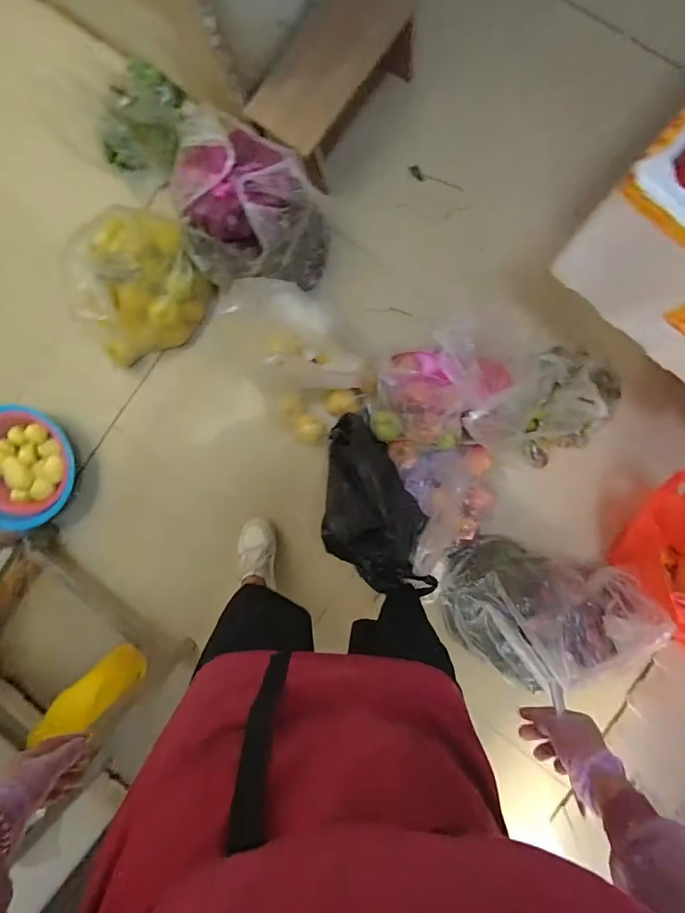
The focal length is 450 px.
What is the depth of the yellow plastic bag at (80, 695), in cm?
102.0
